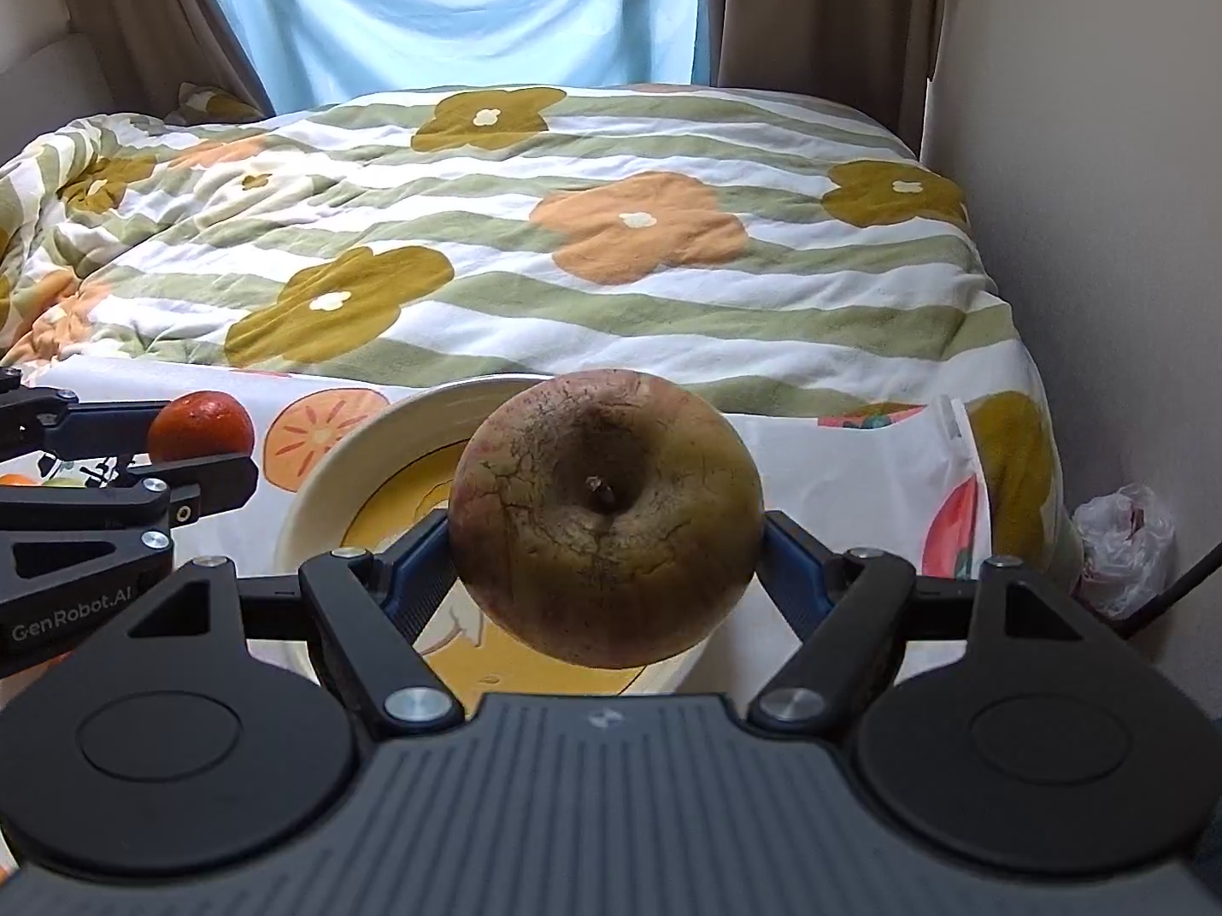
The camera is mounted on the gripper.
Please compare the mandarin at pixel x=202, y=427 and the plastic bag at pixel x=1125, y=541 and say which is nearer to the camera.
mandarin

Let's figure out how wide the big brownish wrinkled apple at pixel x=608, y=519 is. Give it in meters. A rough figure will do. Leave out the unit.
0.06

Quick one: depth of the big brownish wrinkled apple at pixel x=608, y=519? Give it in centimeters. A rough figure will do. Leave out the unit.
11

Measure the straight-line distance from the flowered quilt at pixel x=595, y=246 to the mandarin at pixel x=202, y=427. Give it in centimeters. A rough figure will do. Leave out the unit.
65

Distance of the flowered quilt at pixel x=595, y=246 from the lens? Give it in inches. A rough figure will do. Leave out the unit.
31

